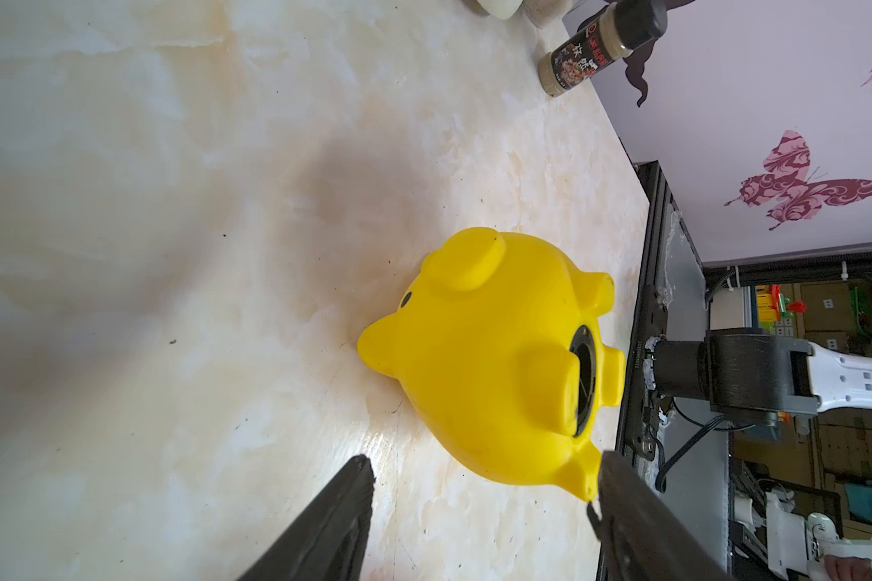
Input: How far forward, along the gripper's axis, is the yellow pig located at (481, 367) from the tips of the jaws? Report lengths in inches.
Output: 1.6
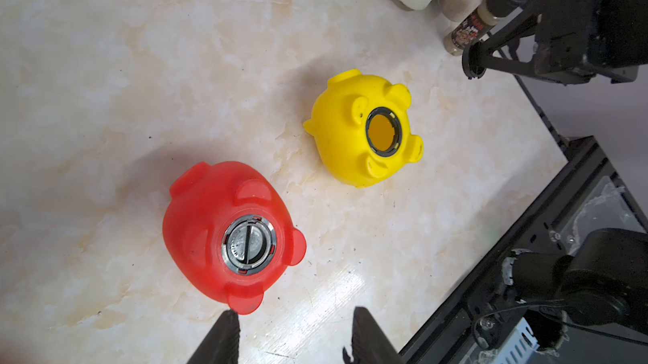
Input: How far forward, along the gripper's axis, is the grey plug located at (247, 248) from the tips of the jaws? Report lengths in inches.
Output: 4.1
